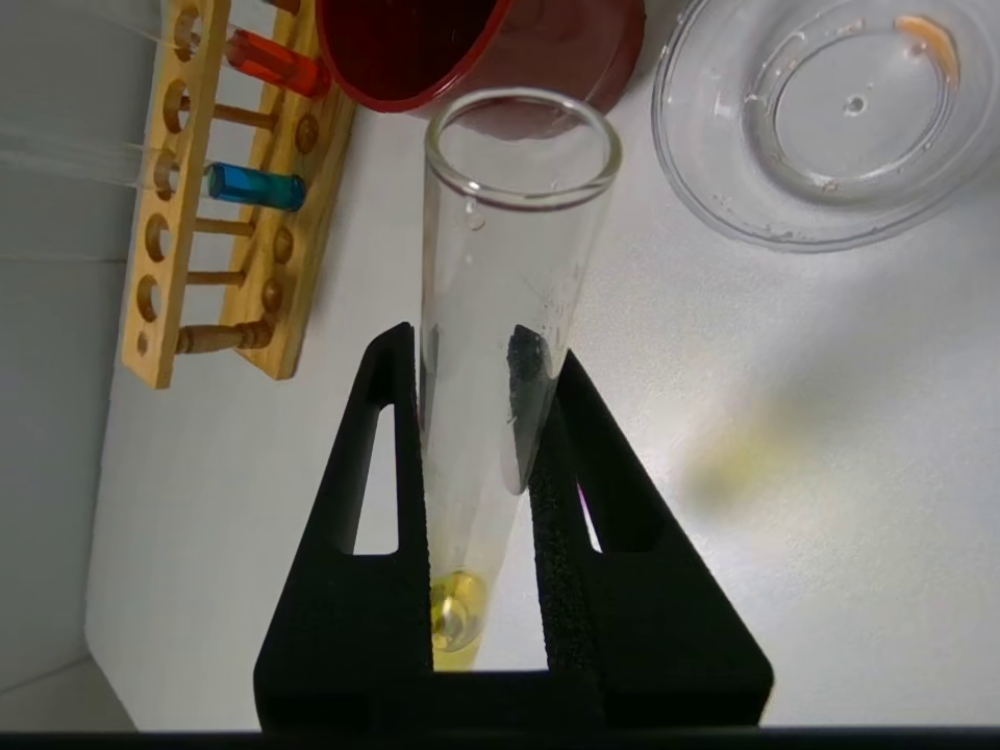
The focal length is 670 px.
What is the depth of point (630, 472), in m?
0.091
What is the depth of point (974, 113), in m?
0.183
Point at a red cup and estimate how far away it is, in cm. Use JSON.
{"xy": [411, 50], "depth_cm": 24.3}
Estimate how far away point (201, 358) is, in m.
0.465
